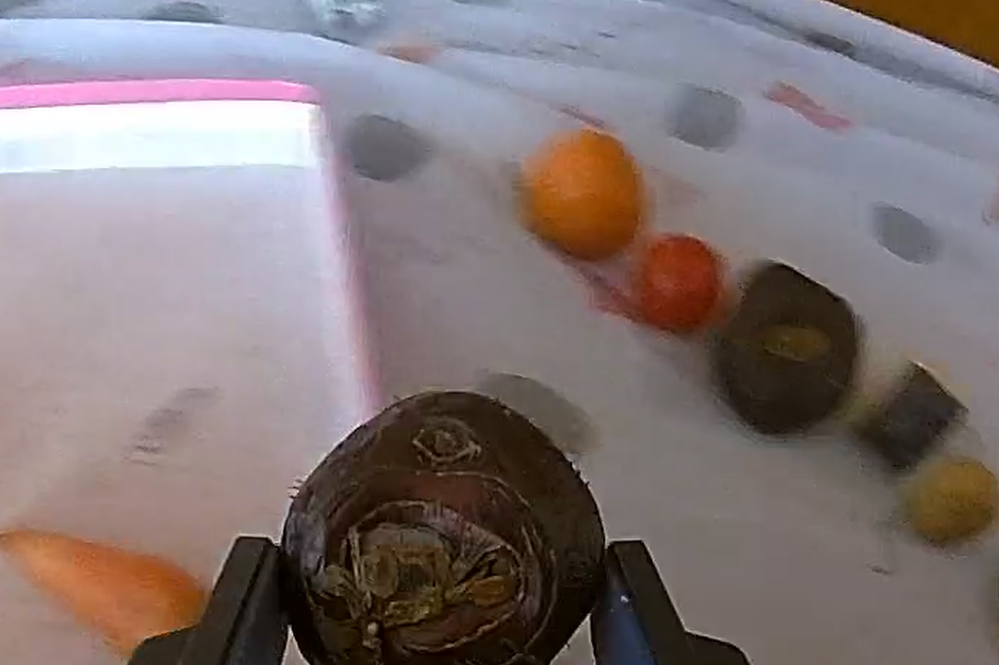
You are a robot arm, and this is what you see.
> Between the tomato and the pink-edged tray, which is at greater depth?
The tomato is further away.
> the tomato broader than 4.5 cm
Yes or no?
no
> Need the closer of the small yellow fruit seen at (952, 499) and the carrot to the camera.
The closer one is the carrot.
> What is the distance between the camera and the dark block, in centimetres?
Maybe 22.8 cm.
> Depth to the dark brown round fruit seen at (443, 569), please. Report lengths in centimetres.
It's about 10.5 cm away.
